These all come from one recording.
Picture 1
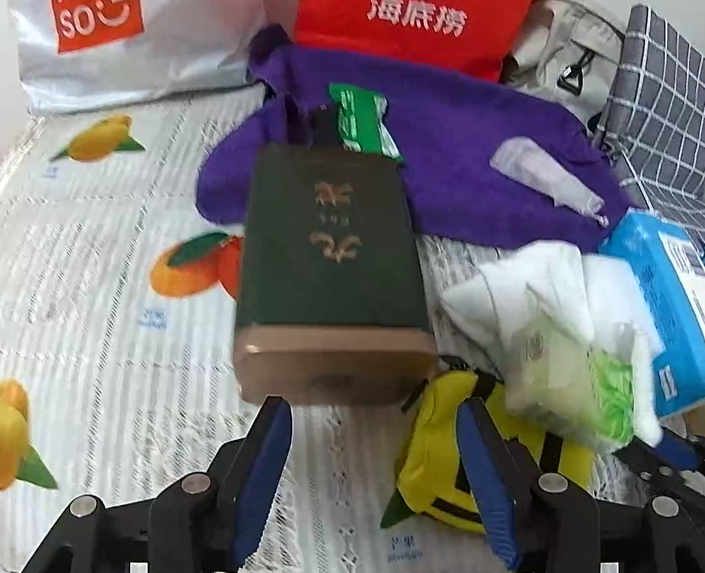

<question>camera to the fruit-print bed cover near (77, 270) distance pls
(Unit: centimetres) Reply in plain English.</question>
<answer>The fruit-print bed cover near (77, 270) sits about 20.4 centimetres away.</answer>
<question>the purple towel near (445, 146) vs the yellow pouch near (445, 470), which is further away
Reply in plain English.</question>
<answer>I'd go with the purple towel.</answer>
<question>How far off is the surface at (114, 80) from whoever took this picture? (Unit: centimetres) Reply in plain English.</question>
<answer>Roughly 26.8 centimetres.</answer>
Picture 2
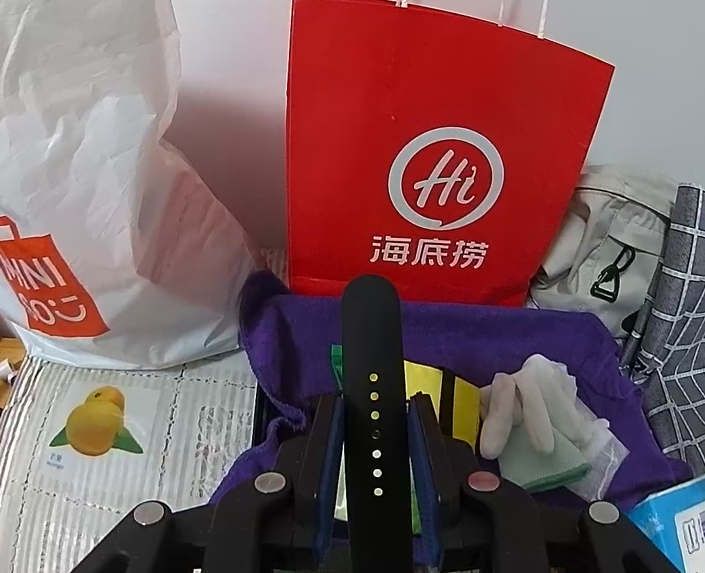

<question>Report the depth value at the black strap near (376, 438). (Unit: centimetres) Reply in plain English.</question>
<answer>Roughly 11.6 centimetres.</answer>
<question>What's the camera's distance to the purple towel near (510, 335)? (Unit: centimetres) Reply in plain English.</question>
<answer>It's roughly 35.8 centimetres from the lens.</answer>
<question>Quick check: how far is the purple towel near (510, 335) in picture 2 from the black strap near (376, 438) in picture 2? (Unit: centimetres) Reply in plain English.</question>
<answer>Straight line: 28.2 centimetres.</answer>
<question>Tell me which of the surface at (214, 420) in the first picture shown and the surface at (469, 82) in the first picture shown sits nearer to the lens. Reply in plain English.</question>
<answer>The closer one is the surface at (214, 420) in the first picture shown.</answer>
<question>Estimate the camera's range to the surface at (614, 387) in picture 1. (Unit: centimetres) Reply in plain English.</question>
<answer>Estimated at 16.8 centimetres.</answer>
